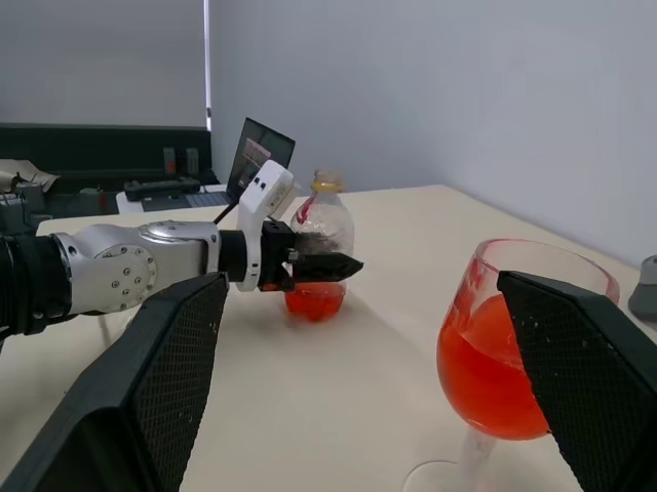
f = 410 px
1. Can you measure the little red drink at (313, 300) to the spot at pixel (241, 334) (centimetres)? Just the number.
7.4
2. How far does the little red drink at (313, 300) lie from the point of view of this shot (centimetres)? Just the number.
38.6
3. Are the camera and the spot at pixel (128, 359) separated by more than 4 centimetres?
Yes.
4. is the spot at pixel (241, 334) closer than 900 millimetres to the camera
Yes.
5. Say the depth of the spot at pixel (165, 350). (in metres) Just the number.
0.066
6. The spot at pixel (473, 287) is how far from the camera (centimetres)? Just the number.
18.0
